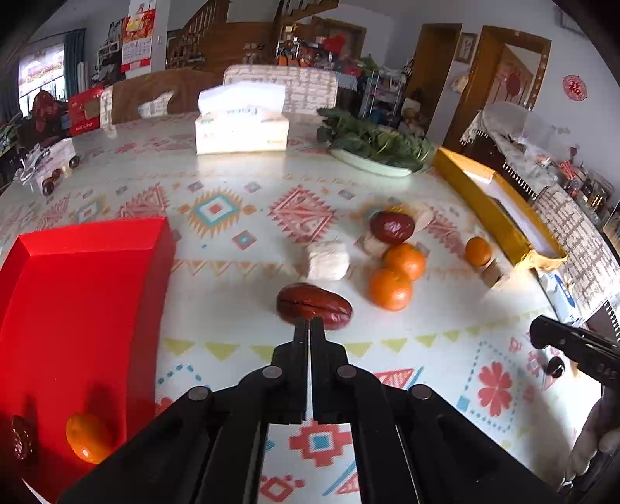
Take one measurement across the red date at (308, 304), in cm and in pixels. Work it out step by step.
Actual size ≈ 5.2 cm
Edge pixels: (276, 299), (353, 312)
Size in the image = sqrt((353 - 276)^2 + (312 - 299)^2) = 78 px
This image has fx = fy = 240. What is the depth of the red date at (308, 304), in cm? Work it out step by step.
Depth = focal length * actual size / size in the image = 240 * 5.2 / 78 = 16.0 cm
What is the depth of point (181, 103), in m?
0.59
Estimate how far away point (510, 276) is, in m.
0.25
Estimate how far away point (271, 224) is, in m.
0.23
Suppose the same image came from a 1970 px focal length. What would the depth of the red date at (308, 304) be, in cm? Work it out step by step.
Depth = focal length * actual size / size in the image = 1970 * 5.2 / 78 = 131.3 cm
